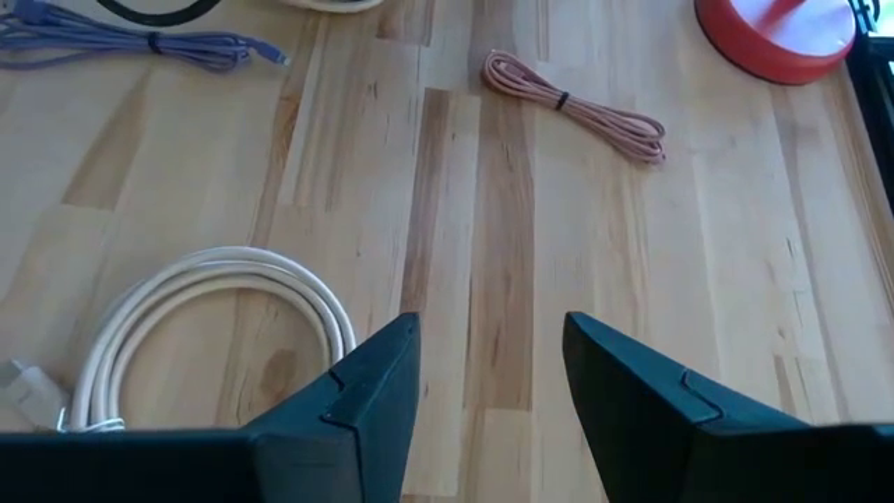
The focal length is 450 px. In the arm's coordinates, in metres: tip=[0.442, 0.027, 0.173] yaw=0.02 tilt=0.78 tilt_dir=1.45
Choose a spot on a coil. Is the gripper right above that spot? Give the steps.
Coil: at (225, 315)
Going straight down, the gripper lands at: (432, 402)
Gap right in the picture ≈ -0.127 m
Gap up in the picture ≈ 0.048 m
Picture right, in the arm's axes = (cos(yaw), sin(yaw)) = (cos(0.02), sin(0.02)) = (1.000, 0.020)
Picture up, in the arm's axes = (-sin(yaw), cos(yaw)) = (-0.020, 1.000)
Move = gap right × picture right + gap up × picture up = -0.127 × (1.000, 0.020) + 0.048 × (-0.020, 1.000) = (-0.128, 0.045) m
Goal = tip + move = (0.442, 0.027) + (-0.128, 0.045) = (0.314, 0.072) m
Distance to move = √((-0.128)² + 0.045²) = 0.136 m
Lined up (within 0.02 m)? 0.136 ≥ 0.02, so no
